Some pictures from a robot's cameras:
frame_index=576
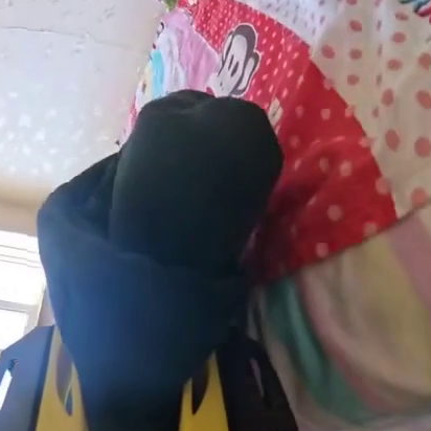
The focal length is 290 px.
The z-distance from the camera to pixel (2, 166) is 2.34 meters.
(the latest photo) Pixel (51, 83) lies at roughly 1.98 meters from the camera.
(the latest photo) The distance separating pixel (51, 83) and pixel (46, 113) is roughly 0.27 meters.
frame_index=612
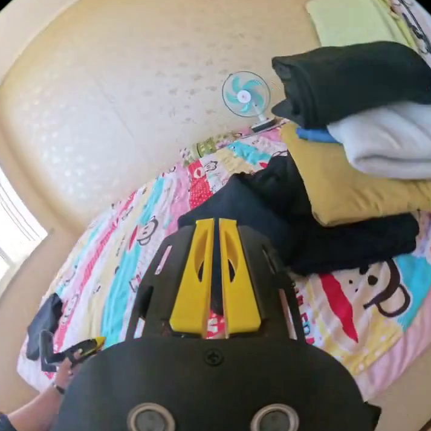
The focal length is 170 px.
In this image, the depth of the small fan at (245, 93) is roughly 1.53 meters.
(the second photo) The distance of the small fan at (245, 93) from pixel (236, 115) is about 0.28 meters.
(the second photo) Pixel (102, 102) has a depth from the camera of 1.46 meters.
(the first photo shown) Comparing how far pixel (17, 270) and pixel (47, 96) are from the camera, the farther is pixel (17, 270).
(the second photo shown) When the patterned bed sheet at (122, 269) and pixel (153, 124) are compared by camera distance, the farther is pixel (153, 124).
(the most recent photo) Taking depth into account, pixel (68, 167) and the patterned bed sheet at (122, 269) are 2.07 meters apart.
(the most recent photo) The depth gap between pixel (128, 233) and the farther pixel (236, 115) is 0.75 meters.
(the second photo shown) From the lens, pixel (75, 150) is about 1.65 meters away.
